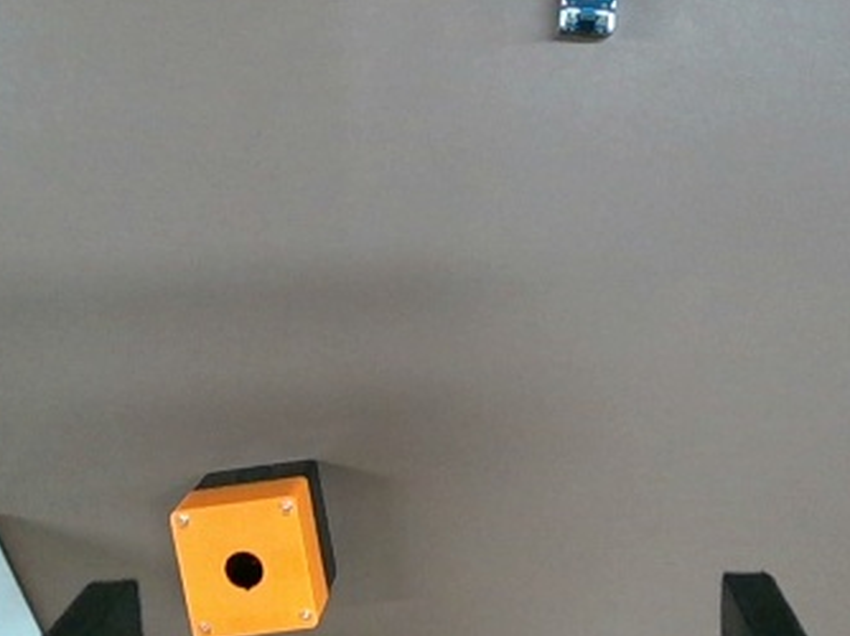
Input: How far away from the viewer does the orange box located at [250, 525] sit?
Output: That's 545 millimetres.
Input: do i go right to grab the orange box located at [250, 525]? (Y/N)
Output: N.
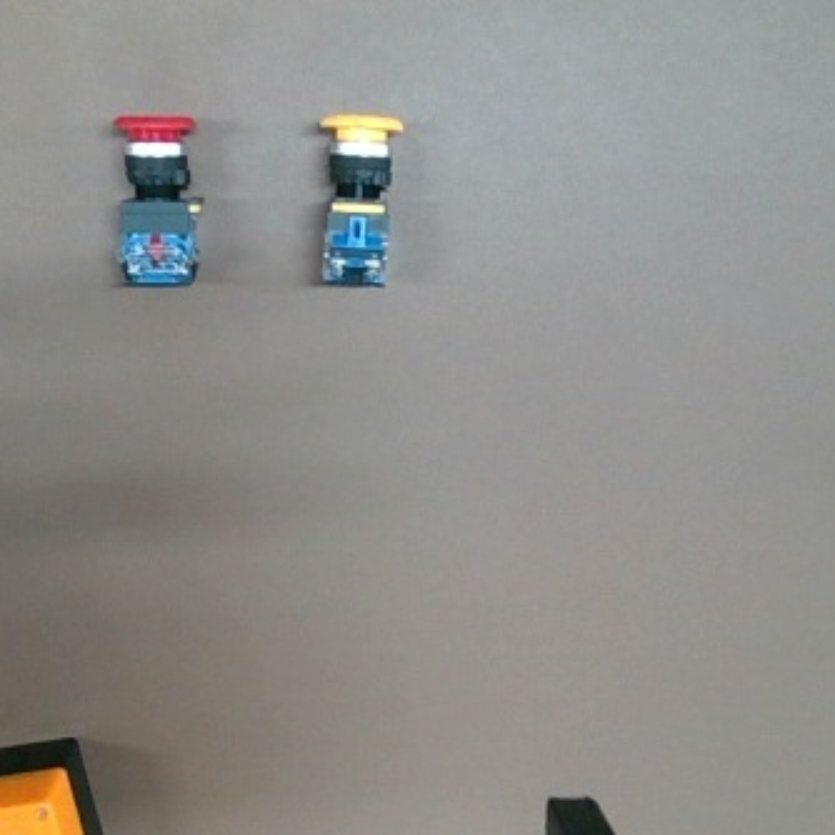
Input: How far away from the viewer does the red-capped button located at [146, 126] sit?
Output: That's 438 millimetres.
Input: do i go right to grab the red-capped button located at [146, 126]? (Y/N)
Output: N.
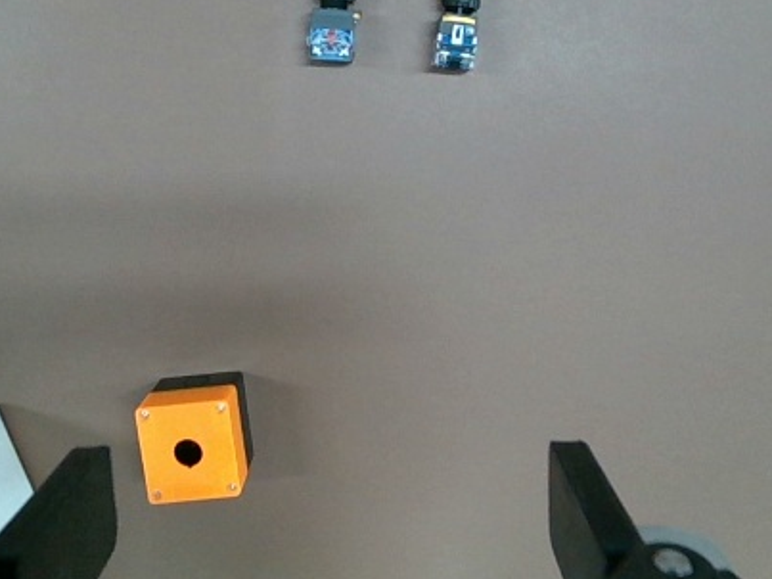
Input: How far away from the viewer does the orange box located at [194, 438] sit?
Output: That's 561 millimetres.
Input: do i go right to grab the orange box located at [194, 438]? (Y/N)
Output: N.
